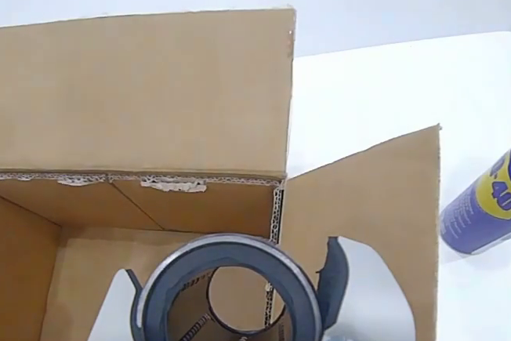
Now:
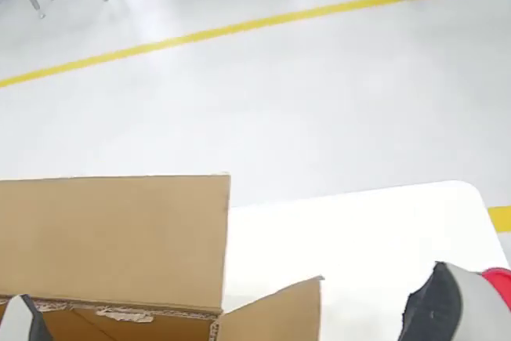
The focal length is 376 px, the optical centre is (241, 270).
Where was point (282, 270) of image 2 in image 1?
[316, 135]
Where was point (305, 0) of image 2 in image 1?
out of view
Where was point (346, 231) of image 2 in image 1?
[386, 90]
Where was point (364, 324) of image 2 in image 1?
hidden
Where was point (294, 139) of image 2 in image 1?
out of view
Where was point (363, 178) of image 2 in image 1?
[371, 34]
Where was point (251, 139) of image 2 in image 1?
out of view
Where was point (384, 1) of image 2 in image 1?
out of view
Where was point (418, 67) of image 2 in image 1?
out of view
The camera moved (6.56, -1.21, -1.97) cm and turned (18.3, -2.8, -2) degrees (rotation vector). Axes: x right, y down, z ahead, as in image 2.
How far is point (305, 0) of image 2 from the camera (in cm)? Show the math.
Same point in image 1: out of view, so can't triangulate
Estimated depth ≈ 219.9 cm
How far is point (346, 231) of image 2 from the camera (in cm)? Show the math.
Same point in image 1: (386, 90)
Lens distortion: too large to triangulate
Estimated depth ≈ 51.3 cm
